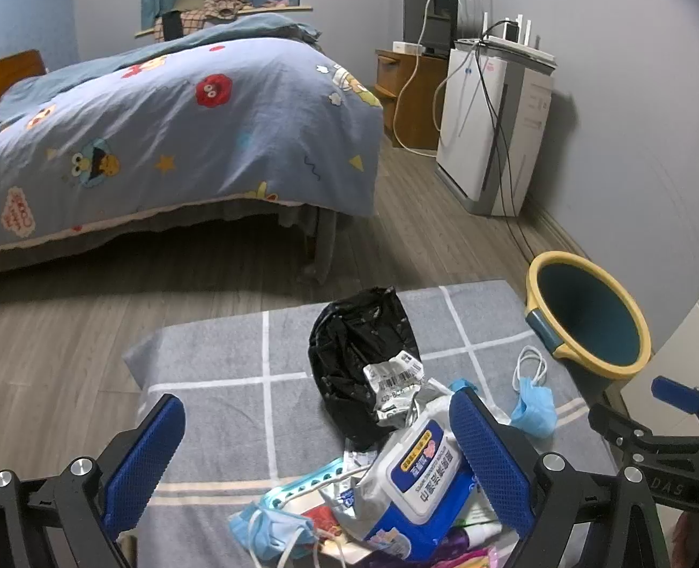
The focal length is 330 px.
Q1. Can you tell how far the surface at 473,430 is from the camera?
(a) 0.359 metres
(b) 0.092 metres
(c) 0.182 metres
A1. b

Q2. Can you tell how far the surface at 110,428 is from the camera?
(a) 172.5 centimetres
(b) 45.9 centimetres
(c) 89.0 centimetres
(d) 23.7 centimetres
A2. b

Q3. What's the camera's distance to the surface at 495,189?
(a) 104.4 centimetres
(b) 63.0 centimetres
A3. a

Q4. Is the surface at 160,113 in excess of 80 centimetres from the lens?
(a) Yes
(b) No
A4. b

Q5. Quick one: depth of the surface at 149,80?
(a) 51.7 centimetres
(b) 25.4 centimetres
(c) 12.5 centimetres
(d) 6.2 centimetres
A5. a

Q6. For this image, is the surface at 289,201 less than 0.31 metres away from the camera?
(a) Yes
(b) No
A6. b

